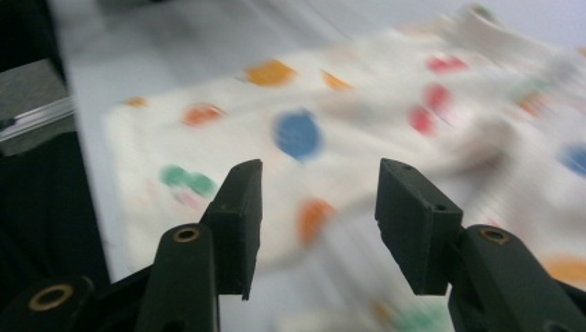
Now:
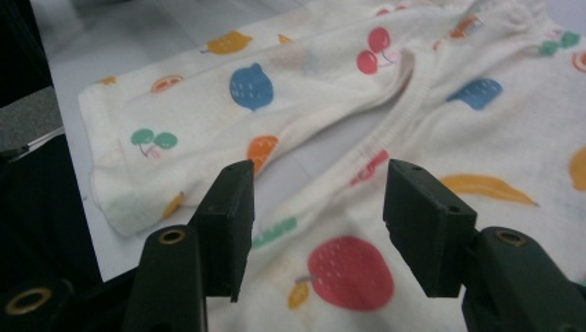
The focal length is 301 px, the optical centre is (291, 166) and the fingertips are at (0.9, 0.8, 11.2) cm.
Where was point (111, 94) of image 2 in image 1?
[139, 119]
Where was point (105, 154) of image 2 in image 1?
[133, 193]
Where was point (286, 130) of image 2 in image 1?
[336, 191]
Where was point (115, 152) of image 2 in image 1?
[144, 192]
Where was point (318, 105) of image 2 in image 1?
[371, 165]
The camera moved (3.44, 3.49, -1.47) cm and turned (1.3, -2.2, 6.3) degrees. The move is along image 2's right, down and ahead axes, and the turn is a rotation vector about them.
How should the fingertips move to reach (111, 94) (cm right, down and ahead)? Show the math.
In image 1: (139, 119)
Lens distortion: small
Without the rotation = (139, 119) rotated by (-1.3, 2.2, -6.3) degrees = (150, 143)
Disparity in y = 143 − 94 = 49 px
Pixels from centre = 143 − 166 = -23 px
Depth = (focal length × move down − pixels from centre × move ahead) ÷ disparity = (301 × 3.49 − (-23) × (-1.47)) ÷ 49 = (1050.49 − 33.81) ÷ 49 = 1016.68 ÷ 49 = 20.7 cm
Right of the camera ≈ -12.5 cm
Down from the camera ≈ -5.0 cm
From the fingertips = (right, down, depth) − fingertips = (-12.5, -5.0, 20.7) − (0.9, 0.8, 11.2) = (-13.4, -5.8, 9.5) cm
Between the fingers? no
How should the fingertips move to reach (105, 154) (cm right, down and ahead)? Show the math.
In image 1: (133, 193)
Lens distortion: small
Without the rotation = (133, 193) rotated by (-1.3, 2.2, -6.3) degrees = (151, 216)
Disparity in y = 216 − 154 = 62 px
Pixels from centre = 216 − 166 = 50 px
Depth = (focal length × move down − pixels from centre × move ahead) ÷ disparity = (301 × 3.49 − 50 × (-1.47)) ÷ 62 = (1050.49 − (-73.5)) ÷ 62 = 1123.99 ÷ 62 = 18.1 cm
Right of the camera = (x − centre x) × depth ÷ focal length = (105 − 291) × 18.1 ÷ 301 = -11.2 cm
Down from the camera = (y − centre y) × depth ÷ focal length = (154 − 166) × 18.1 ÷ 301 = -0.7 cm
From the fingertips = (right, down, depth) − fingertips = (-11.2, -0.7, 18.1) − (0.9, 0.8, 11.2) = (-12.1, -1.5, 6.9) cm
Between the fingers? no
